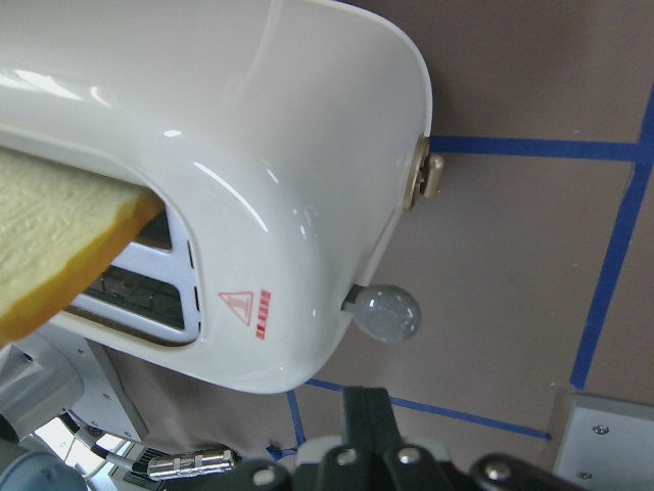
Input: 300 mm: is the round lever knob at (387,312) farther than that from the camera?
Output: no
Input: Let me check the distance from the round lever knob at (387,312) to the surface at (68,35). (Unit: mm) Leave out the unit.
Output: 146
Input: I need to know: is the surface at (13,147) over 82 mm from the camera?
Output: yes
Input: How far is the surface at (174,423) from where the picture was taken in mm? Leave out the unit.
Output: 609
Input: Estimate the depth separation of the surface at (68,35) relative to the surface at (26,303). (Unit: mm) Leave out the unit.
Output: 28
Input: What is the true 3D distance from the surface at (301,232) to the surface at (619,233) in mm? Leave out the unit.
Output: 212
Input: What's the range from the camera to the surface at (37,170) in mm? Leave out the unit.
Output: 172
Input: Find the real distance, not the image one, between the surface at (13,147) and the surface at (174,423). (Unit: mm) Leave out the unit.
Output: 529
